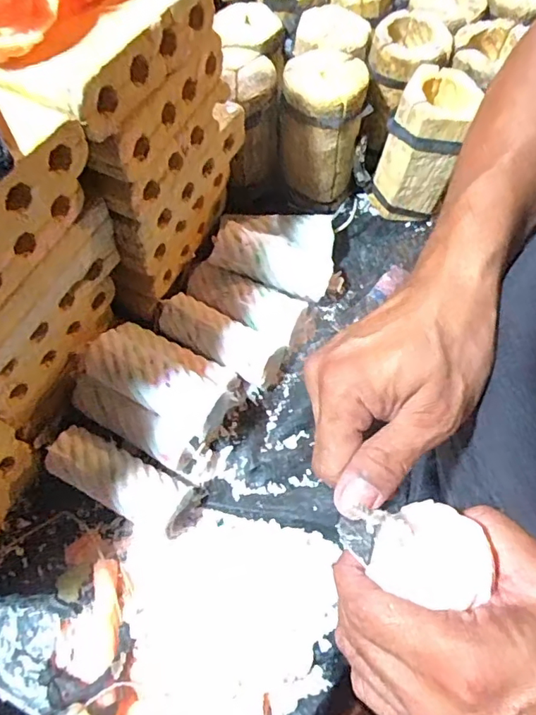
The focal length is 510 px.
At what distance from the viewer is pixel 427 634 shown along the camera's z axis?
7.46 inches

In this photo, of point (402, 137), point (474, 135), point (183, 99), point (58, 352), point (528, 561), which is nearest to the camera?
point (528, 561)

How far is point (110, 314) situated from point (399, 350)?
0.381 m

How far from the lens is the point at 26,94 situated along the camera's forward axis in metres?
0.320

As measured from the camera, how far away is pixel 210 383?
0.491 m

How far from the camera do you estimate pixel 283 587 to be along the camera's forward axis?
1.542ft

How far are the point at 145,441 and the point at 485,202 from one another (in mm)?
377

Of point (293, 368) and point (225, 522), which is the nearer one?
point (225, 522)

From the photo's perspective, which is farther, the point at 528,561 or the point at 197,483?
the point at 197,483

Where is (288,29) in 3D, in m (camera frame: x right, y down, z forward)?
(0.024, -0.395, 0.609)

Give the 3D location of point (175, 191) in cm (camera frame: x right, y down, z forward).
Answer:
(-8.5, -15.1, 46.2)

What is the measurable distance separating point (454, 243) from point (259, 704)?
394mm

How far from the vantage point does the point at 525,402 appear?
0.219m

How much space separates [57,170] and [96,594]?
1.195 ft

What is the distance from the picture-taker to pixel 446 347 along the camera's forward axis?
0.769 ft

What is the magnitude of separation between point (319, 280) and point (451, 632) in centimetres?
43.4

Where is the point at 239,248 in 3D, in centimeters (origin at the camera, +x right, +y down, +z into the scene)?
(-3.1, -11.8, 54.7)

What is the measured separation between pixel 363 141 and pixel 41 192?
0.394 m

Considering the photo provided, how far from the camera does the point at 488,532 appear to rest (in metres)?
0.227

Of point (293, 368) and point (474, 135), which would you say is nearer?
point (474, 135)

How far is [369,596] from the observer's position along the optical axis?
8.16 inches

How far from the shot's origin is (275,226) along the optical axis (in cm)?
59.3

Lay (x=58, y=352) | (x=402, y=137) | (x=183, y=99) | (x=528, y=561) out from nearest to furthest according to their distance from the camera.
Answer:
(x=528, y=561), (x=183, y=99), (x=58, y=352), (x=402, y=137)
